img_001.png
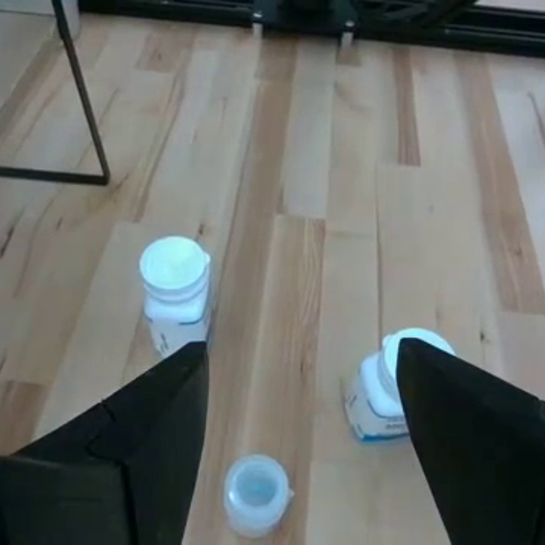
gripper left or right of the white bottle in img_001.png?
right
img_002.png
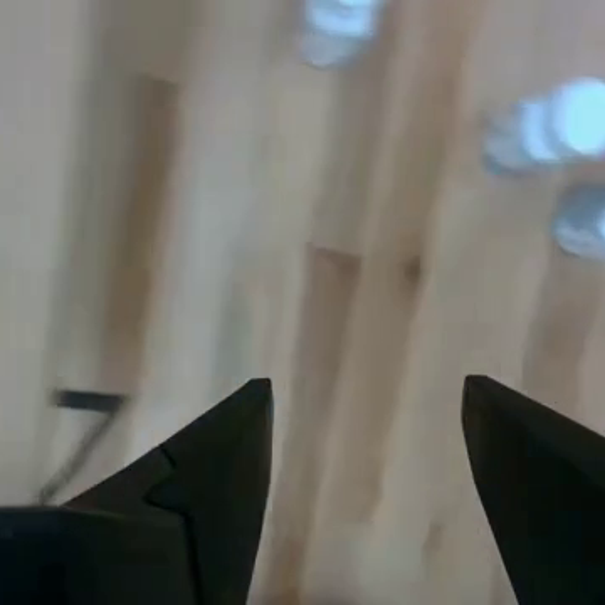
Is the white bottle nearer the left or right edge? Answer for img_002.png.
right
